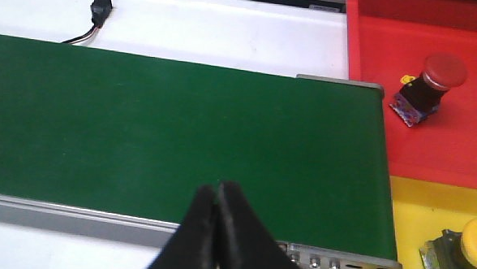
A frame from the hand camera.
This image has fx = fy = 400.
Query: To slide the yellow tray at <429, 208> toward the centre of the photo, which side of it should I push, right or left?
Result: right
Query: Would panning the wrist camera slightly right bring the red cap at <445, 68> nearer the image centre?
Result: yes
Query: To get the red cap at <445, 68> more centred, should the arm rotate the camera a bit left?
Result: no
